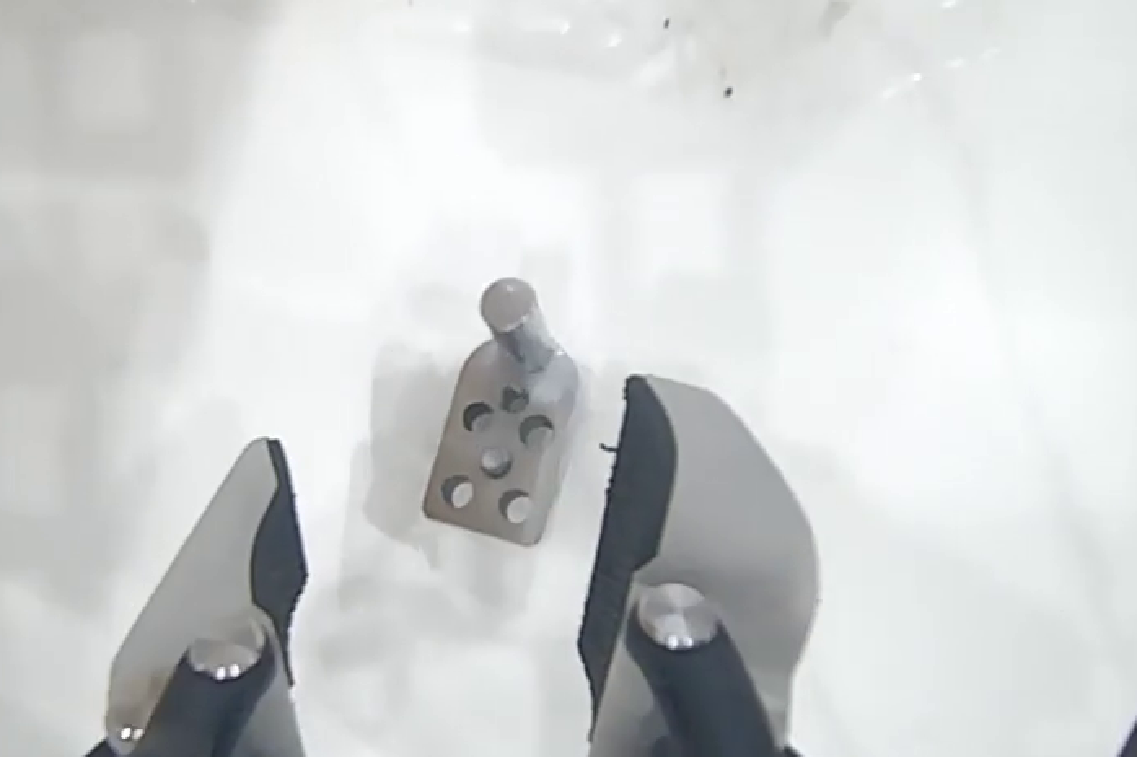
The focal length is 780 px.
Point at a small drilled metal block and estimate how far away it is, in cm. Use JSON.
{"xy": [492, 479], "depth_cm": 15.0}
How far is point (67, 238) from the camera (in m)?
0.170
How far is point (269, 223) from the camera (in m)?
0.165
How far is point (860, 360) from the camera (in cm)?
15.6
